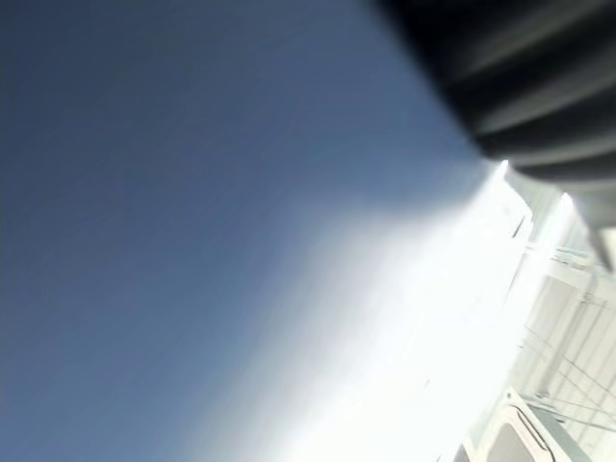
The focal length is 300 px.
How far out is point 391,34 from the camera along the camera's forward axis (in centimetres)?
6.1

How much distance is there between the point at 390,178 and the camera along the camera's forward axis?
6.8cm

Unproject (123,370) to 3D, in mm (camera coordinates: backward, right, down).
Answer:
(-44, -28, 18)

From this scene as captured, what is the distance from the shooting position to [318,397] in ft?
0.226

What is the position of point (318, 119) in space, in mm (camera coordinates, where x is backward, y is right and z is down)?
(-54, 1, -23)

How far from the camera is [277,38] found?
0.155 ft

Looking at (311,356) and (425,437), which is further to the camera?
(425,437)

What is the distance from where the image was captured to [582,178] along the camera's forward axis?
91mm

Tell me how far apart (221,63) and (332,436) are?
0.081 metres

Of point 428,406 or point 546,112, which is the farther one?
point 428,406

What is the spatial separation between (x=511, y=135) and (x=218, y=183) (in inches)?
3.13

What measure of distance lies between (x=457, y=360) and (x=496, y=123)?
0.076 metres

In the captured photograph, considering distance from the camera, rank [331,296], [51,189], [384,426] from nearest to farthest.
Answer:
[51,189] < [331,296] < [384,426]

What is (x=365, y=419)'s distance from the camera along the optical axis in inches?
3.21

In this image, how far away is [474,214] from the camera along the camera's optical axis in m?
0.092

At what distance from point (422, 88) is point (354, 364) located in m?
0.066

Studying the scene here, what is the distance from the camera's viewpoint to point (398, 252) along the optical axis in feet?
0.244

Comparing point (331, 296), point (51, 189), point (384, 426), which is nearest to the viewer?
point (51, 189)

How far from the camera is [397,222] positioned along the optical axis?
0.236 feet

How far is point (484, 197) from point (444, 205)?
2.2cm

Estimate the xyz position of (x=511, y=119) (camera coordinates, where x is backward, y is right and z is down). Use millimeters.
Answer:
(-78, 50, -33)

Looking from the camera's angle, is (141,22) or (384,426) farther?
(384,426)
